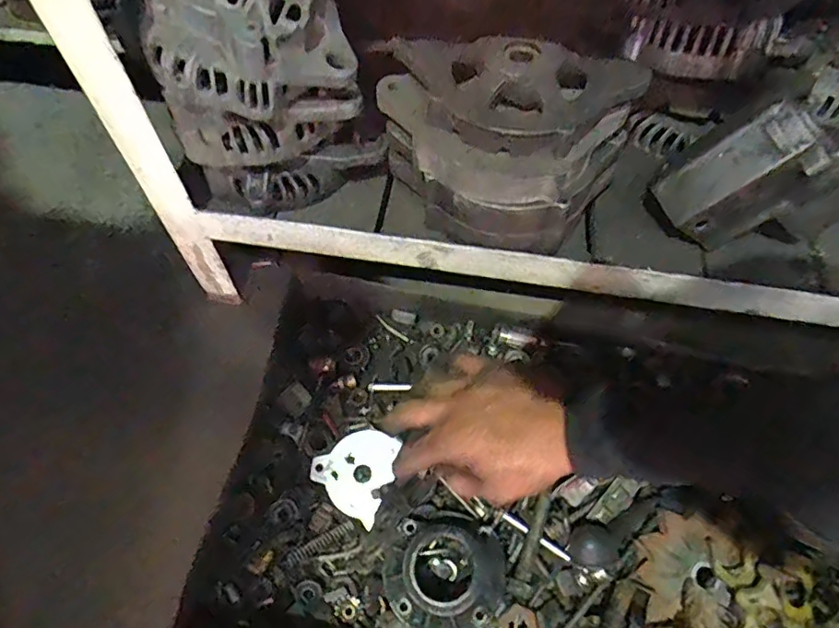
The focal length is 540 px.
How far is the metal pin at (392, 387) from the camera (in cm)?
50.4
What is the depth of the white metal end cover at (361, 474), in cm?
46.3
